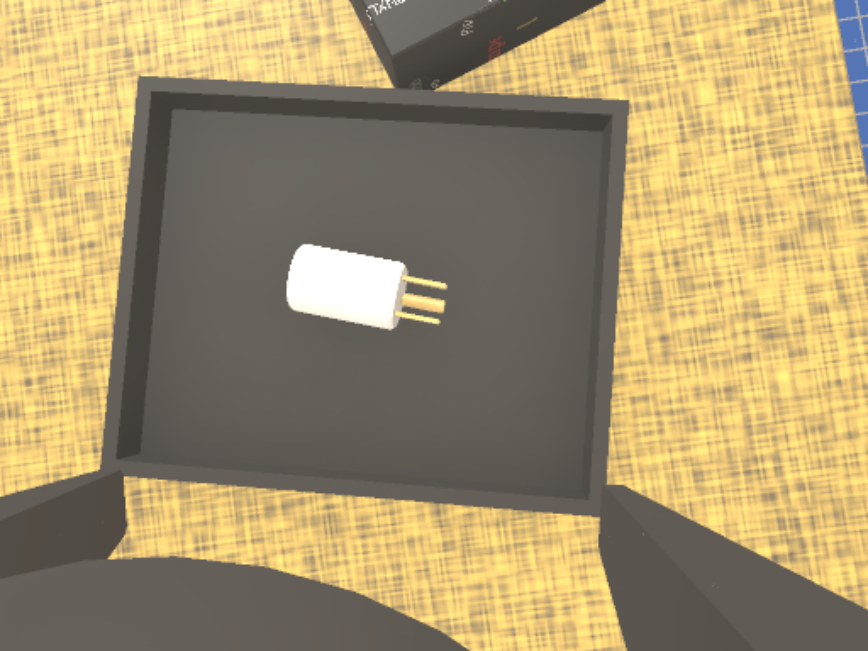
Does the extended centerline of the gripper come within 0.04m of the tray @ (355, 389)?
yes

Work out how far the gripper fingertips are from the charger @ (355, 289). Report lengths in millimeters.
My estimate: 102mm.

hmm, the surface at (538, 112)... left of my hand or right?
Right, as far as I can tell.

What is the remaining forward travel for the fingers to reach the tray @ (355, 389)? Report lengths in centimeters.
I'd say 11.3cm.

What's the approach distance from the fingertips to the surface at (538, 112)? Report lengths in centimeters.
The surface at (538, 112): 11.9cm.

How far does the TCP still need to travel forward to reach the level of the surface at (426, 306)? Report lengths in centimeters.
Roughly 11.0cm ahead of the tips.

